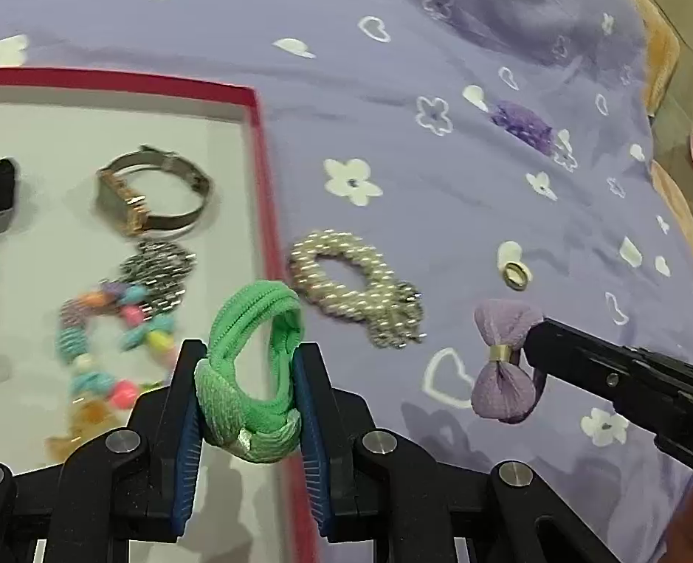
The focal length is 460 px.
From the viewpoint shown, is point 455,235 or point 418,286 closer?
point 418,286

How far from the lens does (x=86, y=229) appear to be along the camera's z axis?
20.7cm

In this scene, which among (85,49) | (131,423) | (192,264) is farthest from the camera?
(85,49)

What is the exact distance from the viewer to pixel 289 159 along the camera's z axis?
0.978 feet

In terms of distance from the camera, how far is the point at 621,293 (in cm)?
41.3

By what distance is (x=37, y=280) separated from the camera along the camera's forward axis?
0.181 meters

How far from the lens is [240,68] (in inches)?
12.72

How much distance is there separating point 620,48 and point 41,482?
96.2 cm

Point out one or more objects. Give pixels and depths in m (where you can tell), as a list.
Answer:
- purple bow tie [503,359]
- red tray [262,167]: 0.244 m
- green hair tie [248,367]
- pearl bracelet [351,279]
- watch [152,197]
- small ring [517,275]

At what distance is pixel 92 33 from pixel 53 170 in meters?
0.148

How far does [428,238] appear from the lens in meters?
0.314

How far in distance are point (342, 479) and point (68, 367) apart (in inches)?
5.82

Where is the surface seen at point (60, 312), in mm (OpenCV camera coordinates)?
(-129, 17, 178)

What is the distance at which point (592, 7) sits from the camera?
595 millimetres

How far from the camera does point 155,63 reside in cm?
29.2

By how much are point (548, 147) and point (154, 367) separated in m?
0.464

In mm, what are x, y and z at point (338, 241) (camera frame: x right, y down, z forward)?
(-5, -23, 264)

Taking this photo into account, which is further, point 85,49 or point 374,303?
point 85,49
